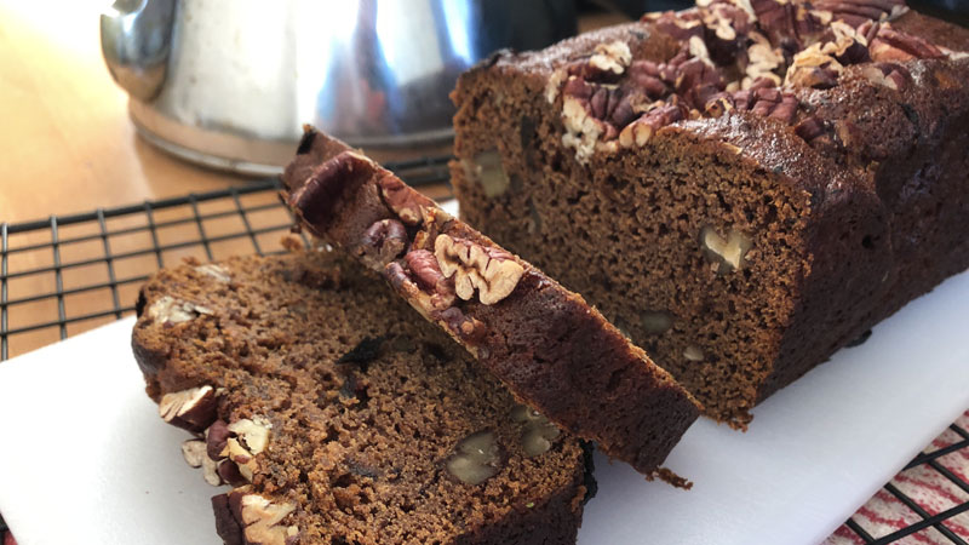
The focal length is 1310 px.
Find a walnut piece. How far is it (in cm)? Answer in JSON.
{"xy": [477, 269], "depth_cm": 33.8}
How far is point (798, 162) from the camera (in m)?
0.36
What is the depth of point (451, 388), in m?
0.38
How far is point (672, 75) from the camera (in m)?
0.41
